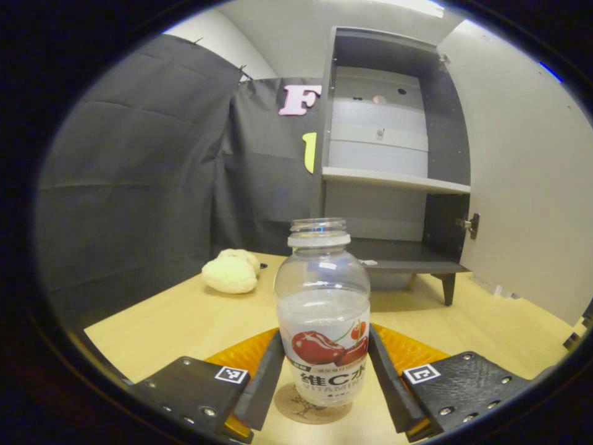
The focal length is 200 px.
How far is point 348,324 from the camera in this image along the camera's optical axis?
0.10 m

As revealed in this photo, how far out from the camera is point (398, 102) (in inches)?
22.12

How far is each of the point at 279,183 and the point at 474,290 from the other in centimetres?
107.6

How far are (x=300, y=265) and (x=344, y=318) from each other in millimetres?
44

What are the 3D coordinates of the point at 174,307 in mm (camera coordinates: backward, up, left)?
(-375, -229, 307)

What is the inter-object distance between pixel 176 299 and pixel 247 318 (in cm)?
21.0

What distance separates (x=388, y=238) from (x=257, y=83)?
5.342 feet

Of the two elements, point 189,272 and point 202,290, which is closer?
point 202,290

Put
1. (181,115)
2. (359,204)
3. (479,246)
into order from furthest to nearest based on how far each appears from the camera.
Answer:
(181,115) > (359,204) > (479,246)

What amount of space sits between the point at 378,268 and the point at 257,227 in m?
0.85

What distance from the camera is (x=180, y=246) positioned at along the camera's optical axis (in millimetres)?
904

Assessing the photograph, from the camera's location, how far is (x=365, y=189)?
603 millimetres

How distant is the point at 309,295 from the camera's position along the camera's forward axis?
103mm

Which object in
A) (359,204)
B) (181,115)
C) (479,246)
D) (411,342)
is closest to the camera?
(411,342)

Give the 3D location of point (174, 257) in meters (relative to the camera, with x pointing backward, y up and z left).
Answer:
(-0.866, -0.196, 0.635)

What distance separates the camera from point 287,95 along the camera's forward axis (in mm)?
1222

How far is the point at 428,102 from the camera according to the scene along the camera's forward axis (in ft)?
1.60

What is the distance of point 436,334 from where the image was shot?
0.27 m

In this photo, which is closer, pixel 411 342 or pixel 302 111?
pixel 411 342

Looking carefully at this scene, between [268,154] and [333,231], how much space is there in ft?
3.67

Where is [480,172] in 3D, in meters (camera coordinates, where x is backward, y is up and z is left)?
(-0.269, 0.128, -0.386)

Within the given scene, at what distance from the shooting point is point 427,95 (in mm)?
482
